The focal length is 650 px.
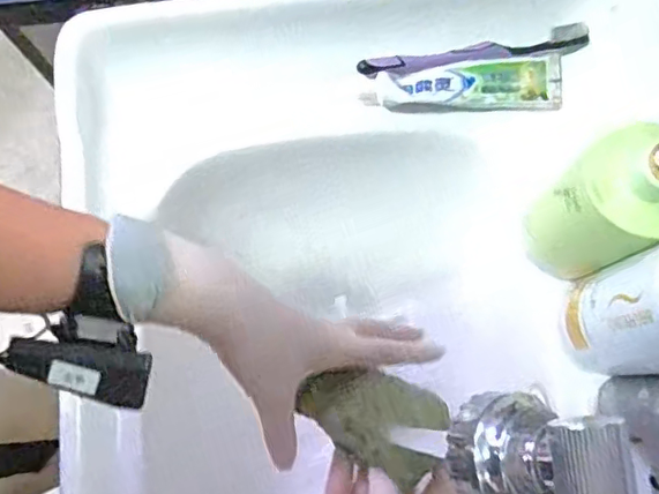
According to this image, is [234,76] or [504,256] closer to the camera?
[234,76]

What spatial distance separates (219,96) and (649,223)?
1.093ft

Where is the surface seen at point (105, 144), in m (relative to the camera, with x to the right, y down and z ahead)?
(-0.180, -0.082, 0.522)

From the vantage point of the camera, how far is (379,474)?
36.9cm

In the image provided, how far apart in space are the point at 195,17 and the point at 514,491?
41.7 centimetres

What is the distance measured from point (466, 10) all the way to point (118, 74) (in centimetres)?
28.3

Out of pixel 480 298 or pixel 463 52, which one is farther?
pixel 480 298

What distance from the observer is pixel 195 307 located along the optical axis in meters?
0.334

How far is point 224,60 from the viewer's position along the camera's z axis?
1.713ft

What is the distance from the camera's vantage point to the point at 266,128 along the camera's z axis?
0.537 metres

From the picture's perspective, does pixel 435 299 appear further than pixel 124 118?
Yes

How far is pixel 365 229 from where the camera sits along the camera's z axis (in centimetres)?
60.7

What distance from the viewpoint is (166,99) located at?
523 millimetres

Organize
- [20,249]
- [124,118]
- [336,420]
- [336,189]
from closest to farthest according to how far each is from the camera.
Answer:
[20,249] < [336,420] < [124,118] < [336,189]

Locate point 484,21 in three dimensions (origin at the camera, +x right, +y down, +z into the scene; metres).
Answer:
(0.125, -0.183, 0.526)

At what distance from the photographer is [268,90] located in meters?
0.533

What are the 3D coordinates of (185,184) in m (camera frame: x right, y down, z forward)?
(-0.119, -0.052, 0.536)

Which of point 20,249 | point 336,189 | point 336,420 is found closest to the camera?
point 20,249

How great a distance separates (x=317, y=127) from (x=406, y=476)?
0.957ft

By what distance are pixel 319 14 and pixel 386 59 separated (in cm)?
6.5

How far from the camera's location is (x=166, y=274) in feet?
1.093

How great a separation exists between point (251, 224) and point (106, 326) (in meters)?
0.265

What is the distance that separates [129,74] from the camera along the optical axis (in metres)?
0.515
